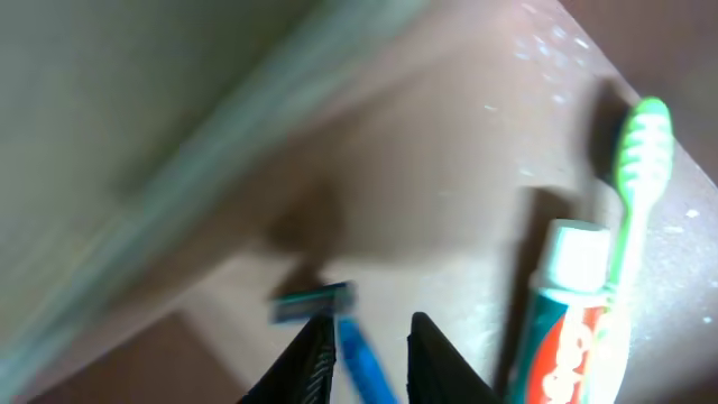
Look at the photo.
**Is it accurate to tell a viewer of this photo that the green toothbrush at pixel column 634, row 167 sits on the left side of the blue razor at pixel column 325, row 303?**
no

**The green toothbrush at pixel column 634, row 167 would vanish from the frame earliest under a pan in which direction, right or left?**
left

